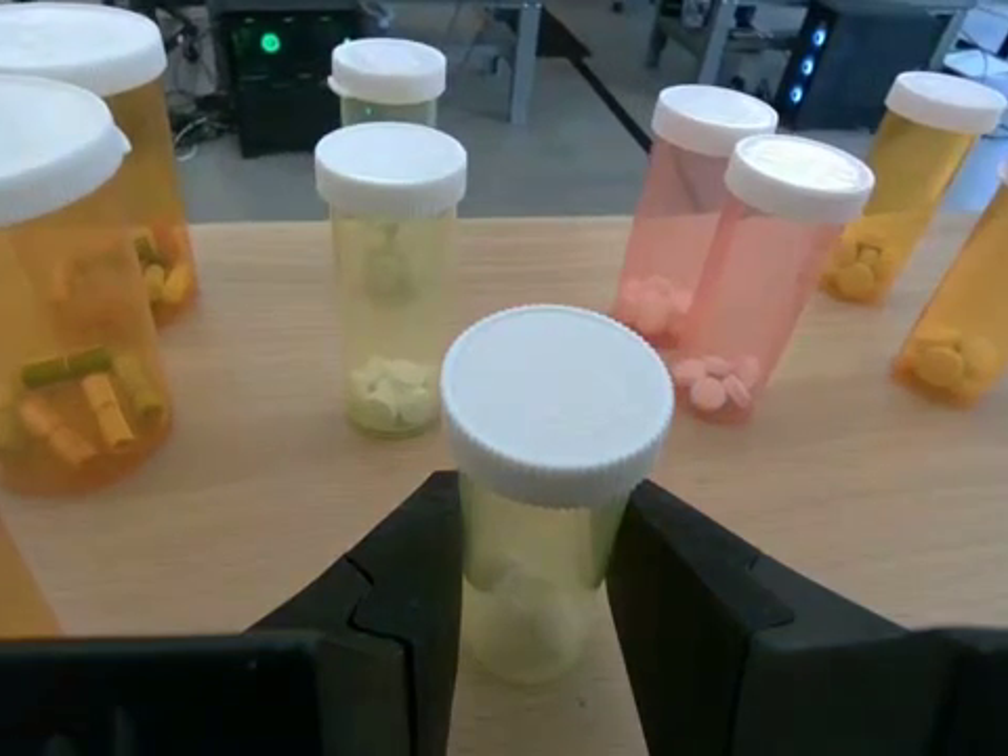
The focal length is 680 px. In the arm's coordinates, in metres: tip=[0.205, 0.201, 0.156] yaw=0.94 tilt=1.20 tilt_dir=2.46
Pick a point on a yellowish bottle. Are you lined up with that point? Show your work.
Yellowish bottle: at (553, 484)
Going straight down, the gripper lands at: (527, 503)
Offset right in the picture ≈ -0.004 m
Offset up in the picture ≈ -0.022 m, after correcting for the viewing angle (in raw pixels, the point is above the landing spot)
Picture right, in the arm's axes = (cos(yaw), sin(yaw)) = (cos(0.94), sin(0.94)) = (0.590, 0.808)
Picture up, in the arm's axes = (-sin(yaw), cos(yaw)) = (-0.808, 0.590)
Move = offset right * picture right + offset up * picture up = -0.004 * (0.590, 0.808) + (-0.022) * (-0.808, 0.590) = (0.015, -0.016) m
Target = tip + move = (0.205, 0.201) + (0.015, -0.016) = (0.220, 0.185) m
Length of the move = sqrt(0.015^2 + (-0.016)^2) = 0.022 m
Lined up (within 0.02 m)? 0.022 >= 0.02, so no
